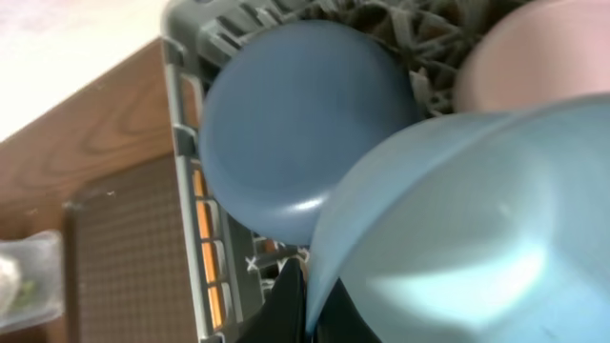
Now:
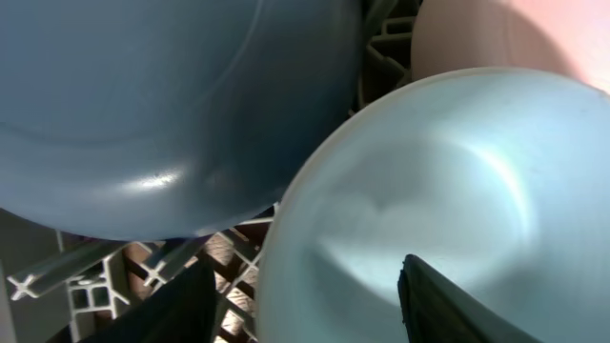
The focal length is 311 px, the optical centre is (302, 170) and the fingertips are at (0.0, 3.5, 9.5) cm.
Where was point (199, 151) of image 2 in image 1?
[318, 191]
